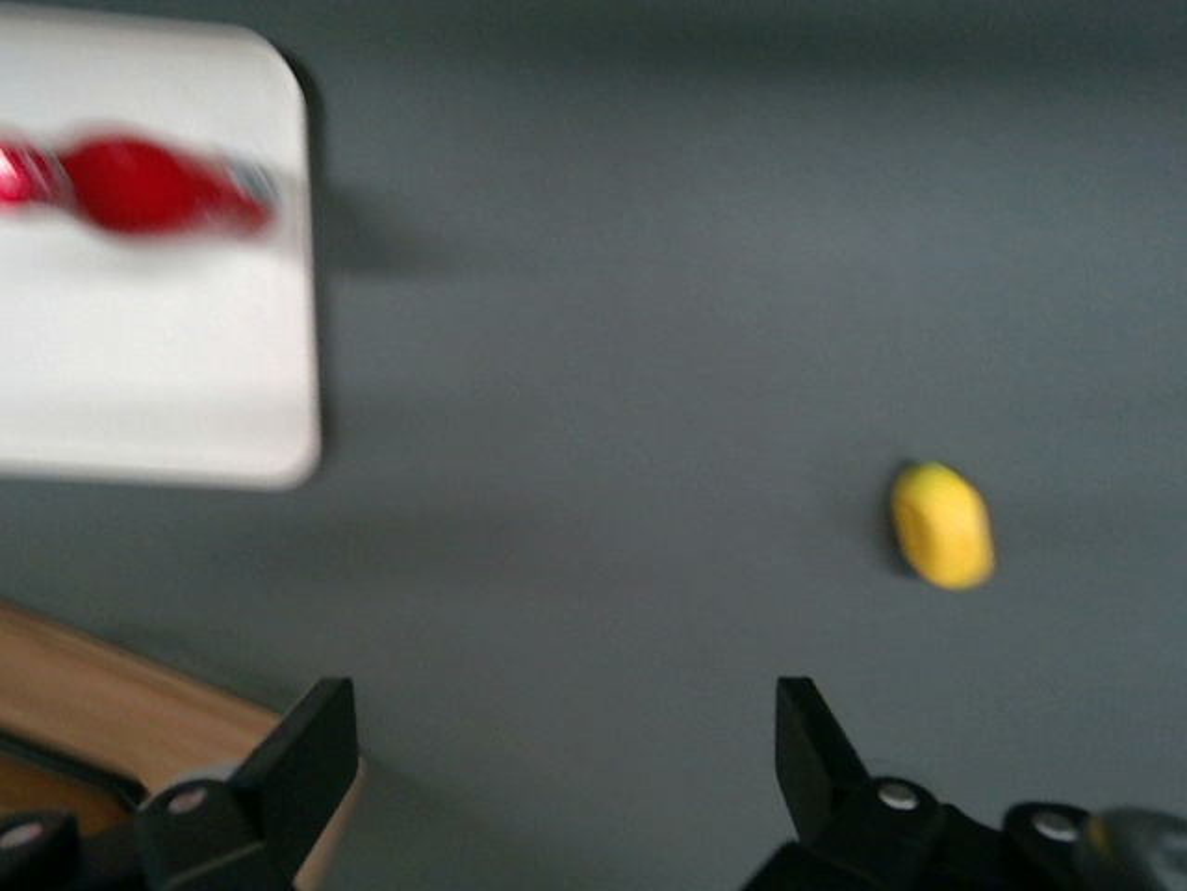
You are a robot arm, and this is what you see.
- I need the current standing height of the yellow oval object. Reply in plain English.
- I'd say 5.0 cm.
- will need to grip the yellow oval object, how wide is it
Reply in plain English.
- I'd put it at 5.8 cm.
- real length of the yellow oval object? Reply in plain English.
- Around 8.4 cm long.
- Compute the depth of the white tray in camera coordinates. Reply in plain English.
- Its depth is about 45.0 cm.
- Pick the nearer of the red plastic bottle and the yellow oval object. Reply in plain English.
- The red plastic bottle, it seems.
